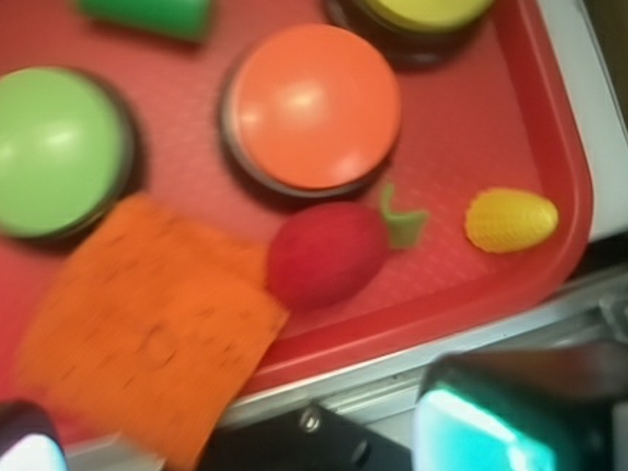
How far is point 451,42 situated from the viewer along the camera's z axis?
237 mm

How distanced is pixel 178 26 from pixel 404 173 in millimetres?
130

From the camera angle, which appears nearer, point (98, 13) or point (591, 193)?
point (98, 13)

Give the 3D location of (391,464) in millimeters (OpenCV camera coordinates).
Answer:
(36, 105, 216)

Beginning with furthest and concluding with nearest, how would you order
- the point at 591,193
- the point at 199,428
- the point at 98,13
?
the point at 591,193, the point at 98,13, the point at 199,428

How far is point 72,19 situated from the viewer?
22.2 centimetres

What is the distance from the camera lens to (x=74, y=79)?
0.617ft

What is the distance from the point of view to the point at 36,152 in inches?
7.11

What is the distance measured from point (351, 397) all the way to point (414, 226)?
86mm

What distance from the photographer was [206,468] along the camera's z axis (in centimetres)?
20.4

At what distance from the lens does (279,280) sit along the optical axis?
0.207m

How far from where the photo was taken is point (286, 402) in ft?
0.712

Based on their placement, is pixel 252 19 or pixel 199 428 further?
pixel 252 19

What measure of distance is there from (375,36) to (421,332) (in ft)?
0.463

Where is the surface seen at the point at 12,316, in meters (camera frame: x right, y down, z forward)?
(-0.144, 0.038, 0.207)

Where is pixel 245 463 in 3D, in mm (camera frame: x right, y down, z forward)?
(-30, 103, 207)

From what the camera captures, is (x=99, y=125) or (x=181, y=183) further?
(x=181, y=183)

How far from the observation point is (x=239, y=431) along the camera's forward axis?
8.33 inches

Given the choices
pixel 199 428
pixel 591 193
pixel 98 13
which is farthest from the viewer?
pixel 591 193

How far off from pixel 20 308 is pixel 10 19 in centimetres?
14.5

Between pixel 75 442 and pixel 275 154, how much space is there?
163mm

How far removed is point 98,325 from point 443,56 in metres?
0.210

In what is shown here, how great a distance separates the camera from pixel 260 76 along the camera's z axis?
20.3 centimetres
